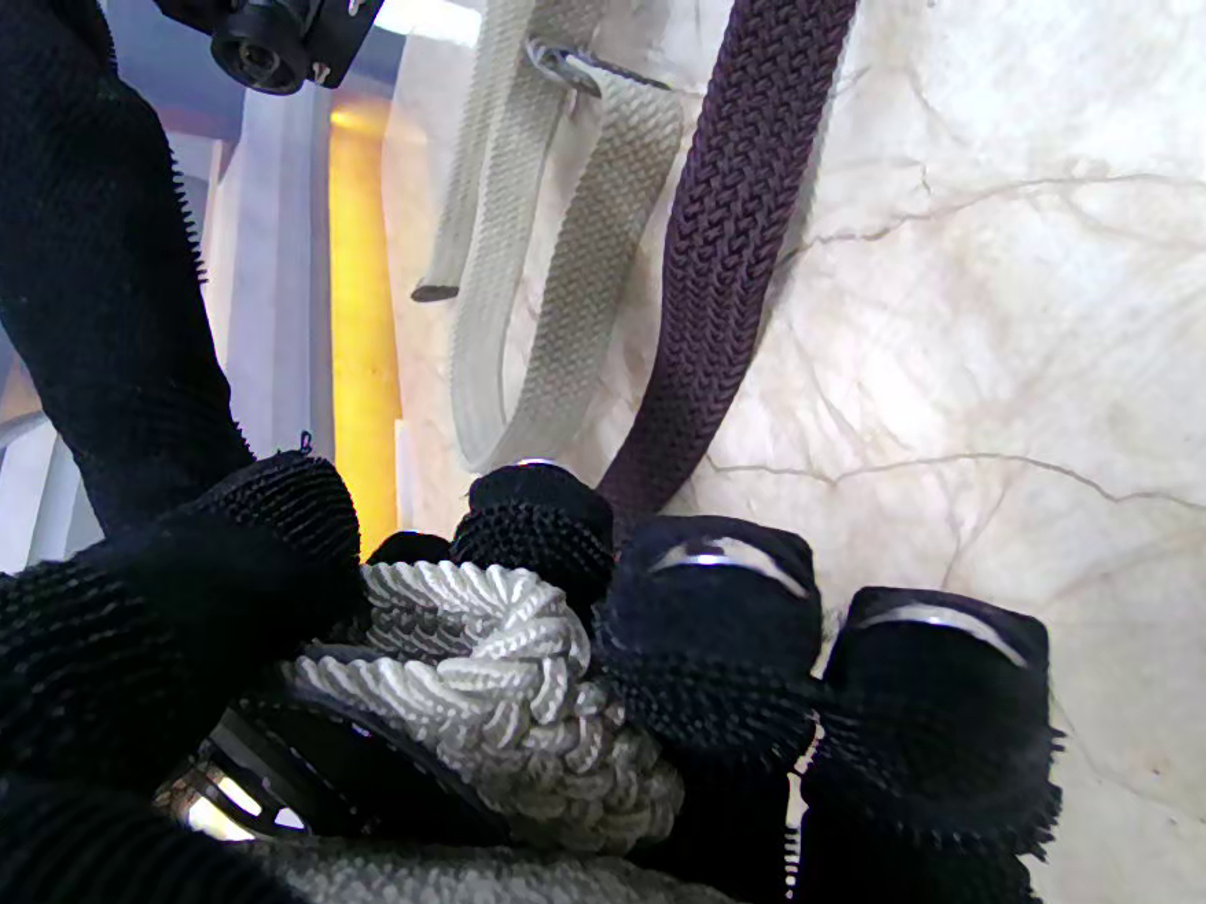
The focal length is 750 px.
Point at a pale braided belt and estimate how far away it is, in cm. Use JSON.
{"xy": [522, 716], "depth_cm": 7.5}
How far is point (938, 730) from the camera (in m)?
0.070
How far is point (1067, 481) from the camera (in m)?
0.142
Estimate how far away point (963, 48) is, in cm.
16.7
